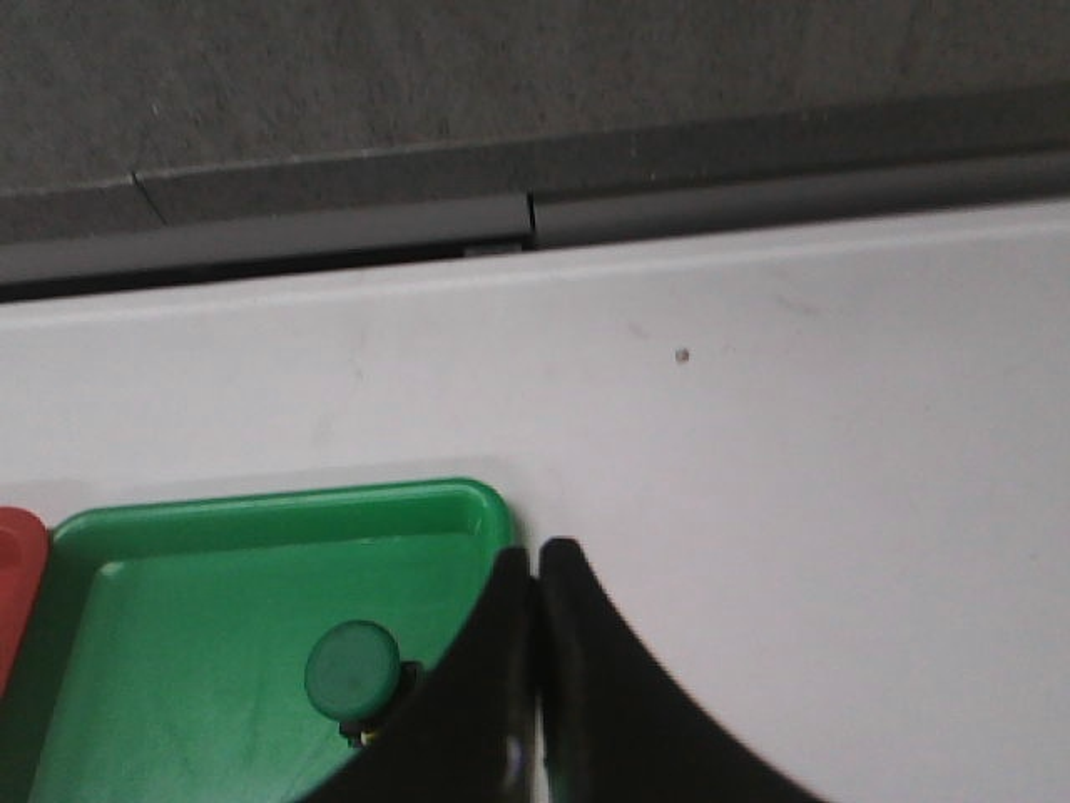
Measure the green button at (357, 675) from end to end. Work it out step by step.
Real span ~ 3.7 cm
Edges: (321, 639), (386, 704)
Apparent span = sqrt((386 - 321)**2 + (704 - 639)**2) = 92 px
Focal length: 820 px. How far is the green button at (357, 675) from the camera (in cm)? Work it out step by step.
Distance from the camera = focal length * real span / apparent span = 820 * 3.7 / 92 = 33.0 cm
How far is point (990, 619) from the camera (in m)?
0.388
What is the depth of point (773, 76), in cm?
47.3
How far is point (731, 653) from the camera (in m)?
0.391
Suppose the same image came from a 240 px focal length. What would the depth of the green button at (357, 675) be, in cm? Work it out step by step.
Distance from the camera = focal length * real span / apparent span = 240 * 3.7 / 92 = 9.7 cm
